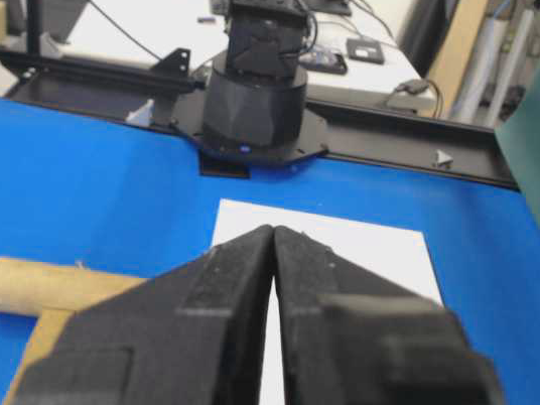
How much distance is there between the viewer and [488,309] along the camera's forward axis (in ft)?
1.976

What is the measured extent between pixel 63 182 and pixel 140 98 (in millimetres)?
256

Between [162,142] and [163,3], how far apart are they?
65.7 cm

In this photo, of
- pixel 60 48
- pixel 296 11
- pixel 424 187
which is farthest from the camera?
pixel 60 48

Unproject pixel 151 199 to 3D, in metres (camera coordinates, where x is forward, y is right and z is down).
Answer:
(0.684, -0.123, -0.003)

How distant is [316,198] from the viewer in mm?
736

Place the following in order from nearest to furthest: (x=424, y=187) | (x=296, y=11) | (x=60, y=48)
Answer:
1. (x=296, y=11)
2. (x=424, y=187)
3. (x=60, y=48)

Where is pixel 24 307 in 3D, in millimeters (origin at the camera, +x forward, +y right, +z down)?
(499, -186, 80)

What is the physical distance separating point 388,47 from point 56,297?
988 mm

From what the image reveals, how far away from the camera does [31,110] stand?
32.60 inches

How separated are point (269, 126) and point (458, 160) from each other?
0.288 m

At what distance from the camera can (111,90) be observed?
92.2 centimetres

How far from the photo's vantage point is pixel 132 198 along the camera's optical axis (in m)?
0.681

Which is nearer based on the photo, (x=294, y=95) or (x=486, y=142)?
(x=294, y=95)

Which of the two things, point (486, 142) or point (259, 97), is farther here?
point (486, 142)

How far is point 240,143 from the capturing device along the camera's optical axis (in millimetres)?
748

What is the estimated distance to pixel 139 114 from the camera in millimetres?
835

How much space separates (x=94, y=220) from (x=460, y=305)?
358mm

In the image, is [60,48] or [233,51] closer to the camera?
[233,51]

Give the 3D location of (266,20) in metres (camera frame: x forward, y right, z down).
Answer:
(0.656, -0.004, -0.182)

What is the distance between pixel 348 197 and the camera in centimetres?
74.5

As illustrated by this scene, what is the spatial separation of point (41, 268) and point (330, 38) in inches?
36.87

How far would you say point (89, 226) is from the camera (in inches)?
24.80
